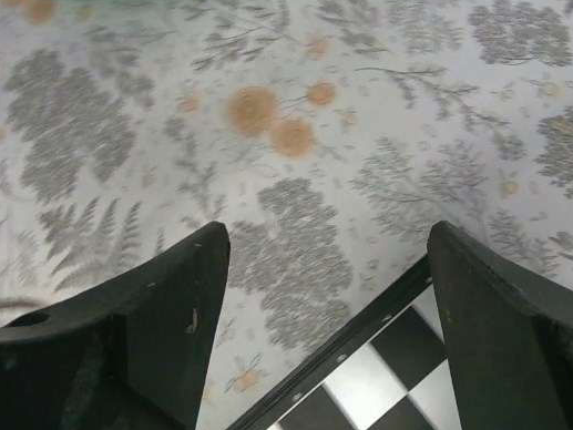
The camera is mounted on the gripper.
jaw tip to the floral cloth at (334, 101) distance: 21.0 centimetres
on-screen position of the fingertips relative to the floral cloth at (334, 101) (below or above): below
